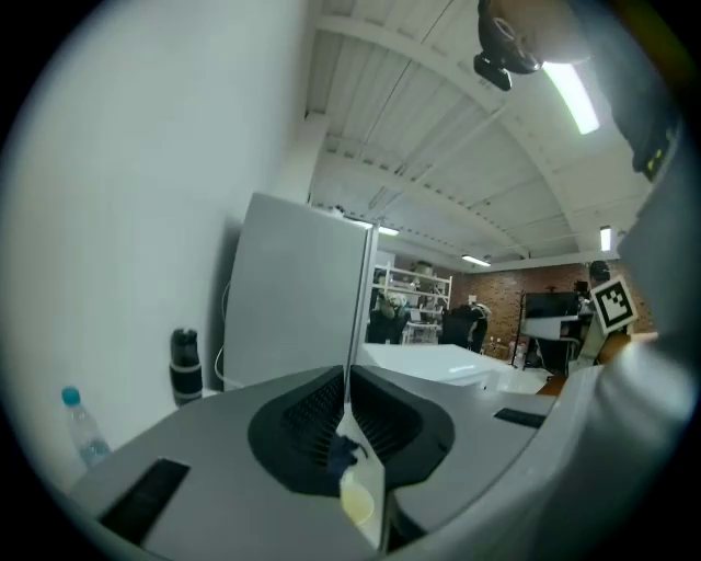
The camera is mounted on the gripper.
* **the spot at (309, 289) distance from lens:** 0.61 metres
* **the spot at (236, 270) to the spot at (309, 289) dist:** 0.27 metres
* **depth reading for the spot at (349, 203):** 3.04 metres
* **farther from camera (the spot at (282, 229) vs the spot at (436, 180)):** the spot at (436, 180)
